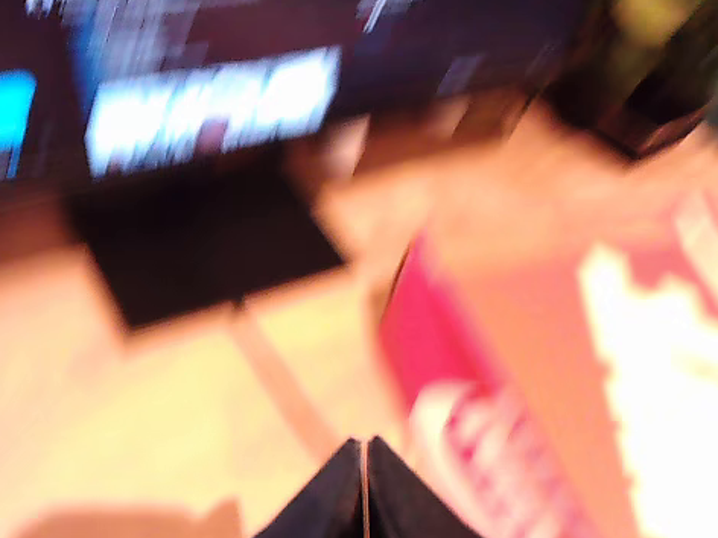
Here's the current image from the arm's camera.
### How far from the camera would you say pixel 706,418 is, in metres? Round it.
0.50m

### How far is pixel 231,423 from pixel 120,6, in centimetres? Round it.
24cm

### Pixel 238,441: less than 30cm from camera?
Nope

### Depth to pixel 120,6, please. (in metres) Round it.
0.33m

